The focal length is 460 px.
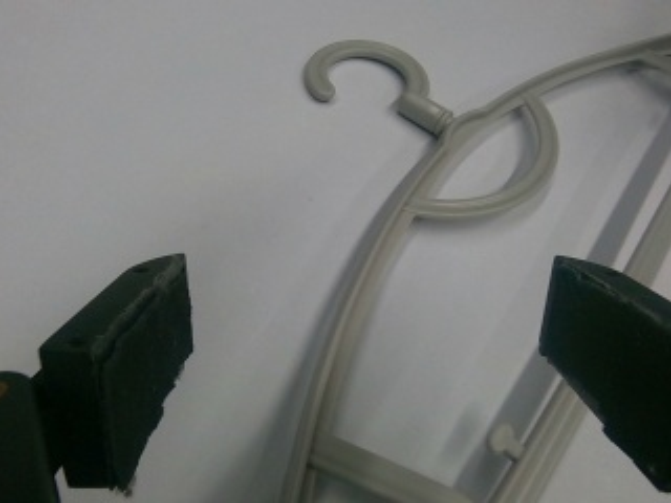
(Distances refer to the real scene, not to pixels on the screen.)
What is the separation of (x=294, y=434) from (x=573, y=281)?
0.319 feet

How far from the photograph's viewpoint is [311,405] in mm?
150

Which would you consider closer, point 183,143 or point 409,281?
point 409,281

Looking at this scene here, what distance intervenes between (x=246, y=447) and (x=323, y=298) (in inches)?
2.33

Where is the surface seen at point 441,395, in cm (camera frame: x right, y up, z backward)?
(3.8, -5.1, -16.2)

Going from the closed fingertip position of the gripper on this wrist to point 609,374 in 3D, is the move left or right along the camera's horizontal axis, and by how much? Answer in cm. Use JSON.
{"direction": "right", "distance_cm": 4.1}

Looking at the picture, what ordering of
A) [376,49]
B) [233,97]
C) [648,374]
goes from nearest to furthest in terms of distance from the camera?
1. [648,374]
2. [233,97]
3. [376,49]

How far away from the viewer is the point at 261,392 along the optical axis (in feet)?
0.49

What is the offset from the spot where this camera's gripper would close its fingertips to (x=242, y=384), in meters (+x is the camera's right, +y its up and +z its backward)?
(-0.039, -0.037, -0.038)

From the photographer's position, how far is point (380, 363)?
0.537ft

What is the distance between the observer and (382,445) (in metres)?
0.15

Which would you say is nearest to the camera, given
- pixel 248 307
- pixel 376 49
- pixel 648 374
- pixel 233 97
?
pixel 648 374

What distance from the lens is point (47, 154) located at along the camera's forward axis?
0.621 feet

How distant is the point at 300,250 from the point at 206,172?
5.6 centimetres

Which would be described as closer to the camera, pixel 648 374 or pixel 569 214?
pixel 648 374

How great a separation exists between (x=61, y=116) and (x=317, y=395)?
0.550 feet

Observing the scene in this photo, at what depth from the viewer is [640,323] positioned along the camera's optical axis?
0.07m

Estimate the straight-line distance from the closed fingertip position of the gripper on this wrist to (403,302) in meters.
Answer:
0.07

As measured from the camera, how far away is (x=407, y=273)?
18.6cm

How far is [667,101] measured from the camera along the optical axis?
0.932 feet

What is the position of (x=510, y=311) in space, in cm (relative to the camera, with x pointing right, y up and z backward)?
(7.1, -2.4, -18.5)

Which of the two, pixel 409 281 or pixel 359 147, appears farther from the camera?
pixel 359 147

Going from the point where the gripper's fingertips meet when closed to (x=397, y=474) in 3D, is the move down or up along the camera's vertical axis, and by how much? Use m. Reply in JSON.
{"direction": "down", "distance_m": 0.063}

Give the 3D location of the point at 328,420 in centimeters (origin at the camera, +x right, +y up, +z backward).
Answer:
(-0.2, -5.5, -14.8)

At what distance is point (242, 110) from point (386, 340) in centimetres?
13.2

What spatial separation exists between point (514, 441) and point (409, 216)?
96 mm

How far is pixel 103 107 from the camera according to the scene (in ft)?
0.68
